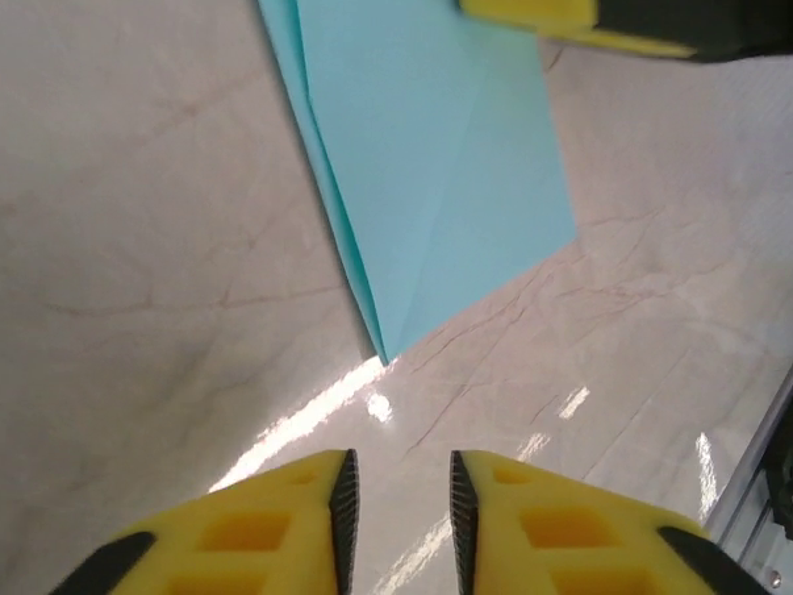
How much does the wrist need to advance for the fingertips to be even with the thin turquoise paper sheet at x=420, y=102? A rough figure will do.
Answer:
~3 in.
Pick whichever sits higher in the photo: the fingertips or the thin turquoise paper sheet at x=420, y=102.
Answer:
The thin turquoise paper sheet at x=420, y=102.
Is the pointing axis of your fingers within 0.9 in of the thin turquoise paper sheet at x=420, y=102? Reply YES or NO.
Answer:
NO.
